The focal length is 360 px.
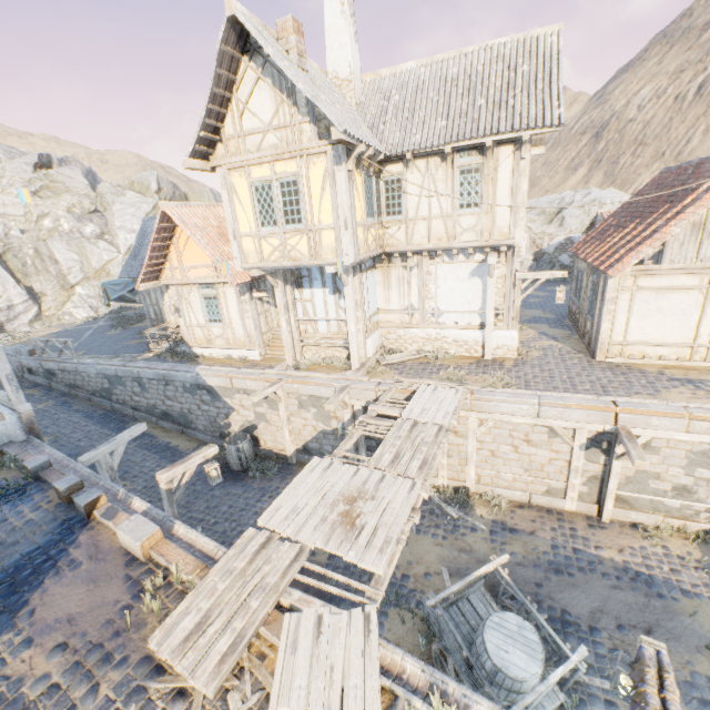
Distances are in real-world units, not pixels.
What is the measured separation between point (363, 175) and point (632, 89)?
82.3m

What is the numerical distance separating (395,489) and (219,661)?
3.61 m

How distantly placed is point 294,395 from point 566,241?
2281 cm

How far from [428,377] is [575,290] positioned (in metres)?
8.90

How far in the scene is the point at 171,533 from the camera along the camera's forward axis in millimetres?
6527

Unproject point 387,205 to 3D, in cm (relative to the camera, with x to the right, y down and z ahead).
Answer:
(113, -514, 1223)

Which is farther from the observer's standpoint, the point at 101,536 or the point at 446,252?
the point at 446,252

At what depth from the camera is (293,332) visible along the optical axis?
13750 mm

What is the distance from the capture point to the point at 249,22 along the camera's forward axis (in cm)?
812

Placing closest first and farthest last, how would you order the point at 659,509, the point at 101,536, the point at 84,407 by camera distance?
the point at 101,536
the point at 659,509
the point at 84,407

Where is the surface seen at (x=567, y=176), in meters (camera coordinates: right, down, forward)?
(36.24, -30.38, 60.56)

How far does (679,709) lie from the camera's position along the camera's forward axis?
3887 mm

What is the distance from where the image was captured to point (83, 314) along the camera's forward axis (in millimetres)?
35875

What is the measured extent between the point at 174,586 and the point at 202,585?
2.35 ft

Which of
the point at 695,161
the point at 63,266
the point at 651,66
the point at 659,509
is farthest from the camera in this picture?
the point at 651,66

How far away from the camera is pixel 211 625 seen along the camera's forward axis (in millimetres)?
4684

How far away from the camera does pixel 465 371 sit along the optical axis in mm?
12148

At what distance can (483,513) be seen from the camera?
10500 millimetres

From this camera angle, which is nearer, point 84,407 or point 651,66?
point 84,407

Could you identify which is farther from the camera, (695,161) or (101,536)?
(695,161)

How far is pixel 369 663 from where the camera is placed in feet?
13.6

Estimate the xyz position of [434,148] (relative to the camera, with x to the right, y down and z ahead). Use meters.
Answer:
(2.41, -6.29, 10.79)

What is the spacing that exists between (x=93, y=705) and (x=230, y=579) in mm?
1816
